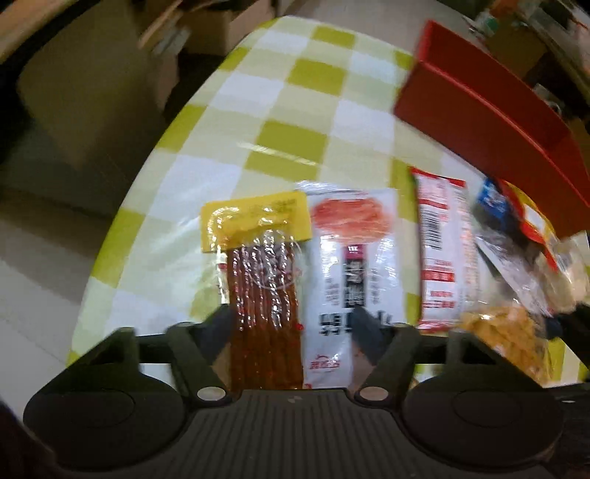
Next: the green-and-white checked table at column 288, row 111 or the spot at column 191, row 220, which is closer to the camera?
spot at column 191, row 220
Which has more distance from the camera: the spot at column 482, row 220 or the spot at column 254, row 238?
spot at column 482, row 220
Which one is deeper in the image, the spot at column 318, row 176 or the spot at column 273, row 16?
spot at column 273, row 16
